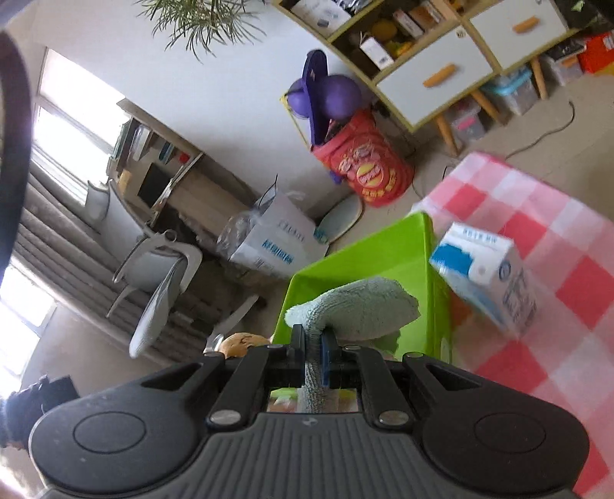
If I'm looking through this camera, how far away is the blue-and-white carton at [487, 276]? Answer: 16.3 centimeters
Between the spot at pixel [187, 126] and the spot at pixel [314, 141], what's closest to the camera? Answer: the spot at pixel [314, 141]
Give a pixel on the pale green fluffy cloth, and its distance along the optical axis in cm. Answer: [357, 311], 13.6 centimeters
